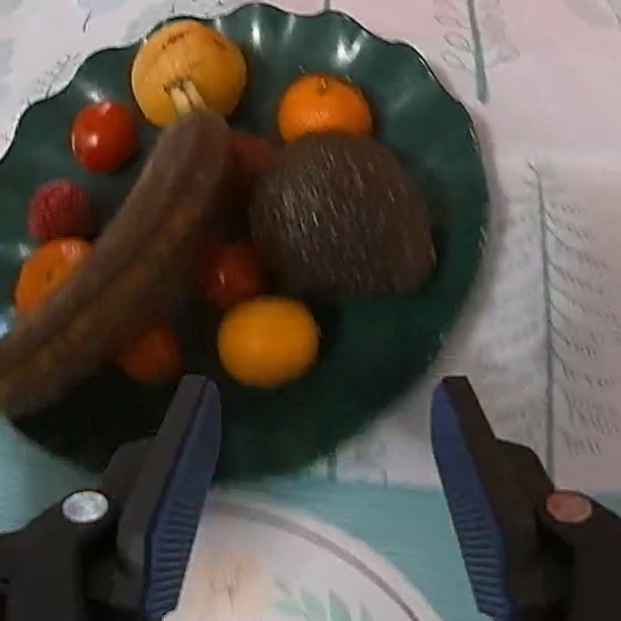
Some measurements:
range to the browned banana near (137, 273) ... 8 in
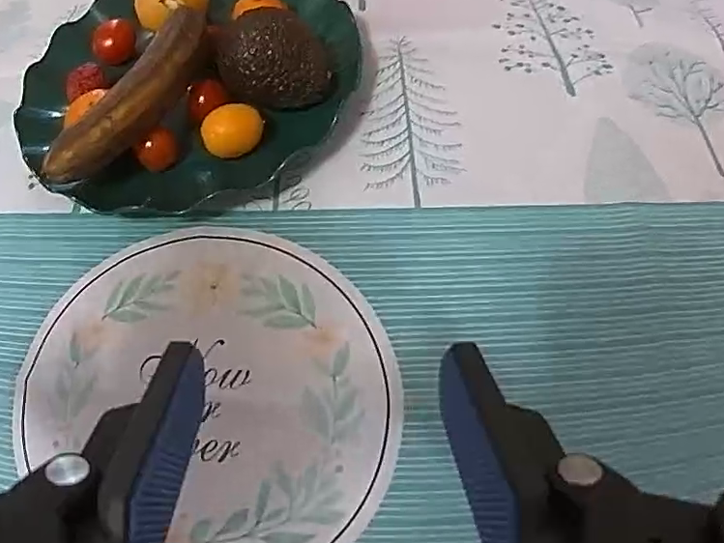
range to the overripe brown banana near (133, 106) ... 12 in
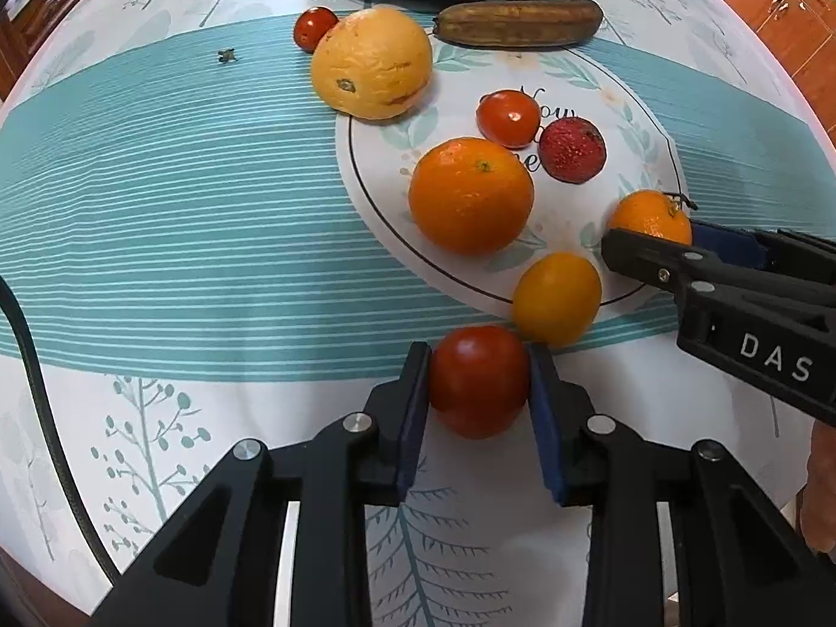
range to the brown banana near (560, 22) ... 8 in
